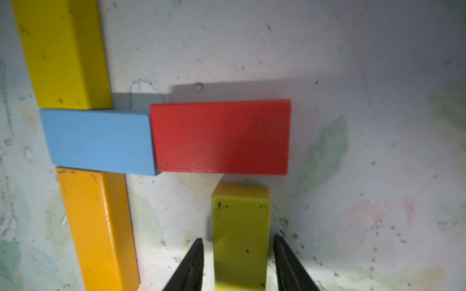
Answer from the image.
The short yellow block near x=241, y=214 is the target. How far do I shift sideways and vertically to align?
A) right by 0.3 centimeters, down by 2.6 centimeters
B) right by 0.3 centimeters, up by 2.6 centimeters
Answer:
B) right by 0.3 centimeters, up by 2.6 centimeters
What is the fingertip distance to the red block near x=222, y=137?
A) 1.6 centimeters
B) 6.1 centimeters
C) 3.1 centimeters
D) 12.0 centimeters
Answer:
B) 6.1 centimeters
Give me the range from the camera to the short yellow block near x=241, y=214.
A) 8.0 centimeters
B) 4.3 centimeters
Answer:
A) 8.0 centimeters
